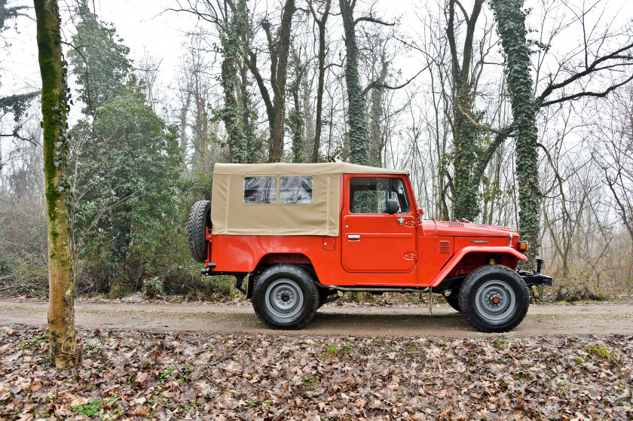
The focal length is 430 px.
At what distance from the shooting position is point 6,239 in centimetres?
1698

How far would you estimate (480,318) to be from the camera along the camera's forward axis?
22.1 ft

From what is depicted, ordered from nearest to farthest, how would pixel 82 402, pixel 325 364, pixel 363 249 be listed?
pixel 82 402 → pixel 325 364 → pixel 363 249

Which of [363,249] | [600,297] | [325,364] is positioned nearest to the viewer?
[325,364]

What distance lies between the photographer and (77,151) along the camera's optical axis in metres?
7.70

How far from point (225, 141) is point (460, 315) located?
9353mm

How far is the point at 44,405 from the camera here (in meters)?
4.74

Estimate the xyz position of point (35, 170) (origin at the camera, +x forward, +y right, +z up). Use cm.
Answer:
(2233, -1463, 208)

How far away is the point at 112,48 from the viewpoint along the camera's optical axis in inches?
608

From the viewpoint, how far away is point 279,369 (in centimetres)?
566

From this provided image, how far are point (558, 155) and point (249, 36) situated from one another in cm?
1187

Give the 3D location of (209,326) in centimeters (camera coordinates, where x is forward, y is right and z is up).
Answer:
(747, -186, -202)

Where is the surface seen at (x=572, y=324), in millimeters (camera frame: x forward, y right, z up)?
(7449, 4449, -1979)

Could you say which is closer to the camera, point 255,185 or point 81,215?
point 255,185

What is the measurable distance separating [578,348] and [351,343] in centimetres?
321

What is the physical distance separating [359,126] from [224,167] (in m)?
7.75

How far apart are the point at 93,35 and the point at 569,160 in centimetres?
2010

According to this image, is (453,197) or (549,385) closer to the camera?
(549,385)

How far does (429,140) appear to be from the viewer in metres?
21.3

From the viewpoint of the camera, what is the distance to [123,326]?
7.41 meters

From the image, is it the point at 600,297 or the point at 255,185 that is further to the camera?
the point at 600,297

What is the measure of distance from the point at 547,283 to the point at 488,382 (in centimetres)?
224

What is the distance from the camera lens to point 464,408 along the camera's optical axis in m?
4.94
